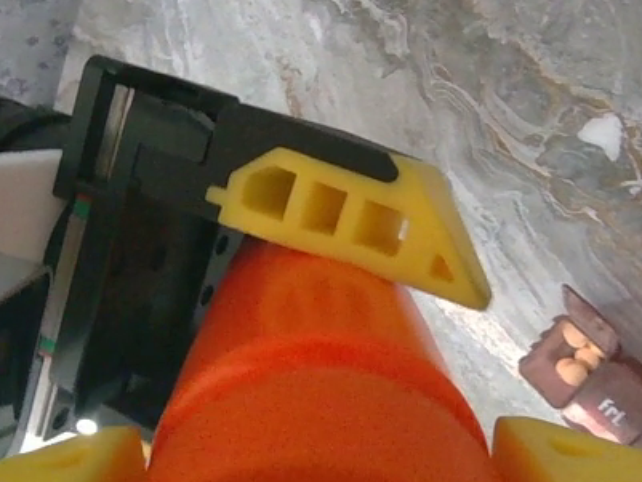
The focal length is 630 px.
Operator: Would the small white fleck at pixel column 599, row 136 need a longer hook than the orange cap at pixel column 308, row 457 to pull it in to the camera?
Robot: yes
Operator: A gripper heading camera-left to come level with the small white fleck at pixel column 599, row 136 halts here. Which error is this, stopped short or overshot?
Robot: overshot
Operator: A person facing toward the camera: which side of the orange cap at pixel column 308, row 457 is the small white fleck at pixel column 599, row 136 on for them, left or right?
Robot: left
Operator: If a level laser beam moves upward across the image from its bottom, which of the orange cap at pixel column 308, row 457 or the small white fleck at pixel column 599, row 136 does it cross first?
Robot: the orange cap
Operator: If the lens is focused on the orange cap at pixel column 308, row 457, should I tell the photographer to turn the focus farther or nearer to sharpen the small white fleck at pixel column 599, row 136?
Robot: farther
